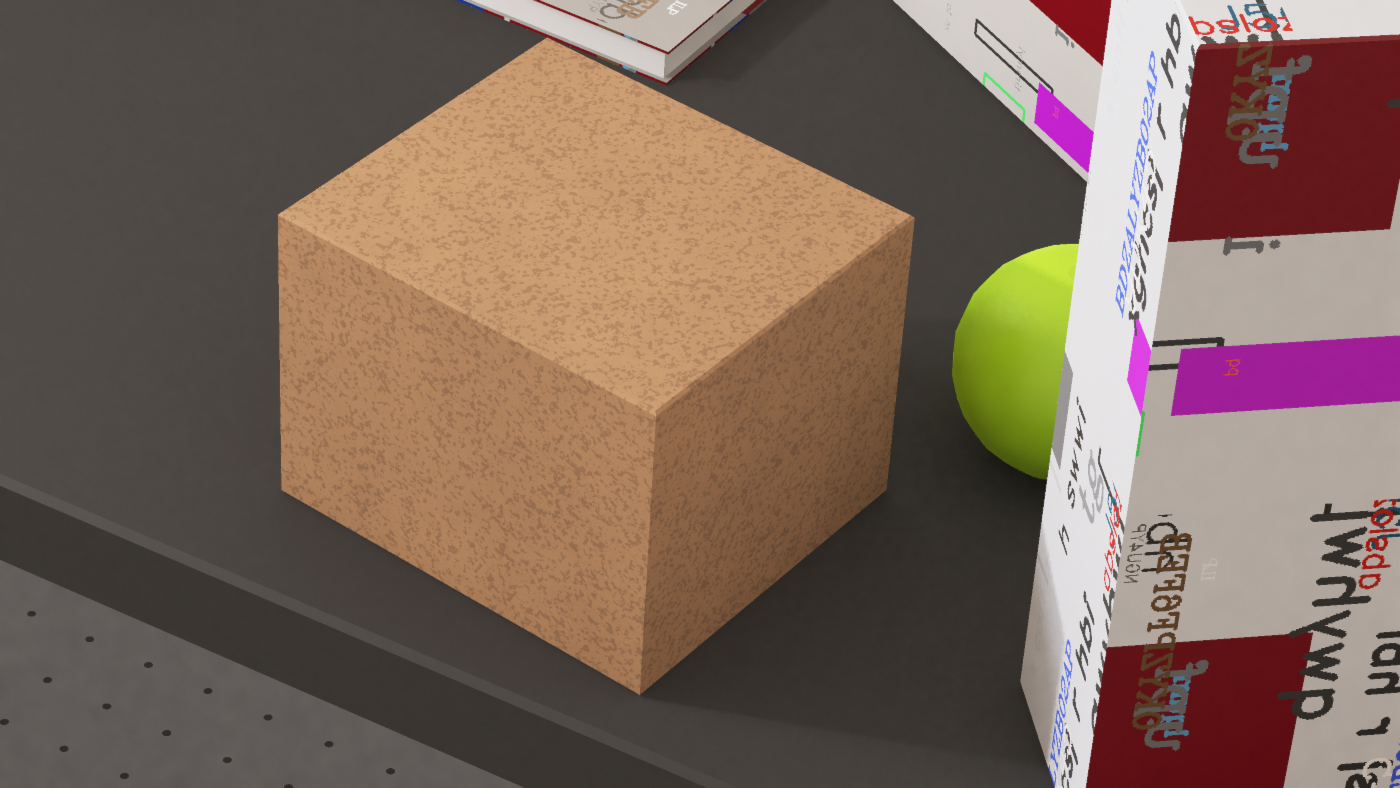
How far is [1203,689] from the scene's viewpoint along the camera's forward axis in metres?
0.97

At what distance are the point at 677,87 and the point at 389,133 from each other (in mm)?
87

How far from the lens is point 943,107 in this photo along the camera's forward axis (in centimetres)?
124.0

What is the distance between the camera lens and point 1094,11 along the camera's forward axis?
3.884 feet

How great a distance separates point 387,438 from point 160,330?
115 millimetres

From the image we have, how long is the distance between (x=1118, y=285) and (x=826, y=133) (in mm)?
305

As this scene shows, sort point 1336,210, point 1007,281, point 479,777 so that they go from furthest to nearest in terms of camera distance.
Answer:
point 479,777
point 1007,281
point 1336,210

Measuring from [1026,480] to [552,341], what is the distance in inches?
6.53

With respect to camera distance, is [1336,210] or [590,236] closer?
[1336,210]

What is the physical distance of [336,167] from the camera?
1201 millimetres

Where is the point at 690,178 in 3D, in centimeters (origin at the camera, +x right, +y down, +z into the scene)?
(-0.2, -5.3, 105.4)

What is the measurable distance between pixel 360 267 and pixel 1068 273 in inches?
7.30

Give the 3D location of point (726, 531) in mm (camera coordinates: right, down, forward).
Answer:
(6, 34, 1037)

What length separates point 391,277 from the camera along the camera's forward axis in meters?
1.02

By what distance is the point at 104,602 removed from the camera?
3.590 ft

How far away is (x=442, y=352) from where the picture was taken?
1.02m

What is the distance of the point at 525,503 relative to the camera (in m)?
1.03

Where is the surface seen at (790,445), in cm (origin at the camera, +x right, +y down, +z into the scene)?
(2.2, 1.3, 104.5)

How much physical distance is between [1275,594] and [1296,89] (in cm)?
14.0

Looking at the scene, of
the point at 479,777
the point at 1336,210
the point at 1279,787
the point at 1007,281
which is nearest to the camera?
the point at 1336,210

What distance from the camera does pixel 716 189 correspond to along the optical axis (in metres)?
1.05

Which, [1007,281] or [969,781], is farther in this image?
[1007,281]
